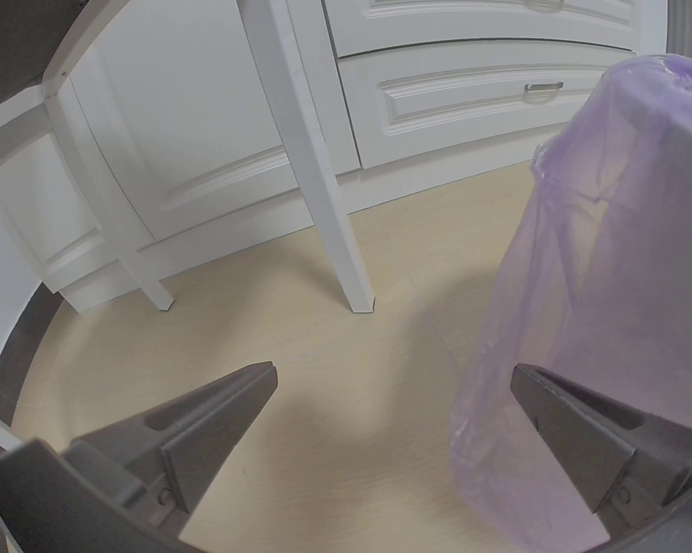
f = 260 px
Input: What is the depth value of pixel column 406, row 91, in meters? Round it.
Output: approximately 0.34 m
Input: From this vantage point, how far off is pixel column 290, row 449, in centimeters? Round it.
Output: approximately 23 cm
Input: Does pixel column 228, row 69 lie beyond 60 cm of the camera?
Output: no
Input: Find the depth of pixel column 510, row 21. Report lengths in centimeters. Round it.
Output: approximately 25 cm
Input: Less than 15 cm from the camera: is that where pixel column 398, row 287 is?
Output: no
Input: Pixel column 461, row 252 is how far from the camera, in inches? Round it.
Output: approximately 13 in
